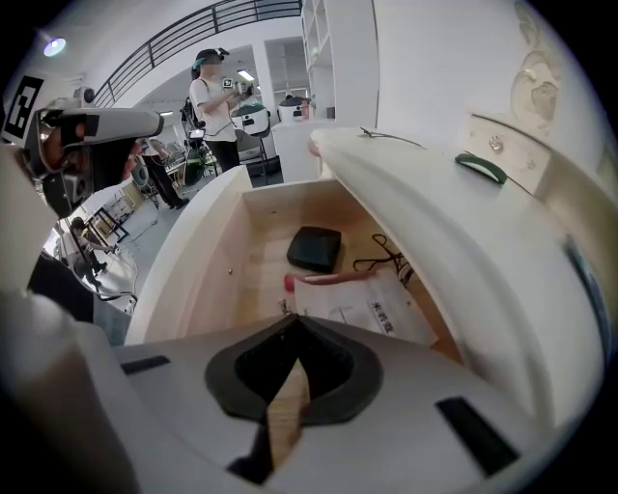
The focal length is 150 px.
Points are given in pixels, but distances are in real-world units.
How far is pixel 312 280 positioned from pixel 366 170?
135mm

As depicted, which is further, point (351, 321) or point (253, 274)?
point (253, 274)

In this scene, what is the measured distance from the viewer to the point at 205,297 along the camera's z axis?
10.8cm

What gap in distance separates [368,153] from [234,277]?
0.609 feet

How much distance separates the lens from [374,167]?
81mm

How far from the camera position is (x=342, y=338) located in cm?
7.2

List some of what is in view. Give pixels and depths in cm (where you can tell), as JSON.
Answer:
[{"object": "black cord", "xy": [383, 260]}, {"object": "black box", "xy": [313, 249], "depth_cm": 19.4}, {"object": "white packet", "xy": [373, 311], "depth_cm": 14.1}]

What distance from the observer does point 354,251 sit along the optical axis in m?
0.200

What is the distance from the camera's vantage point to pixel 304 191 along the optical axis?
21.2 centimetres

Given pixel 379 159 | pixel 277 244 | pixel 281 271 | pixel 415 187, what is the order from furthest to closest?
pixel 277 244 > pixel 281 271 > pixel 379 159 > pixel 415 187

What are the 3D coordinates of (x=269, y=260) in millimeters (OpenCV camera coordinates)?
(-48, 21, 212)

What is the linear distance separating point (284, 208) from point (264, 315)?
0.159 metres

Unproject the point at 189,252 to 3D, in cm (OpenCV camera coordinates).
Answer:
(-9.3, 0.5, 10.3)

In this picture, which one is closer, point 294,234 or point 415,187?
point 415,187

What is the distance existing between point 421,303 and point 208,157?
307.2 centimetres

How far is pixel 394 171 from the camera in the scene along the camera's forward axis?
0.245ft

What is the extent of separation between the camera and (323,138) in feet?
0.568

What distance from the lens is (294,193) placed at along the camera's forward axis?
0.703 feet
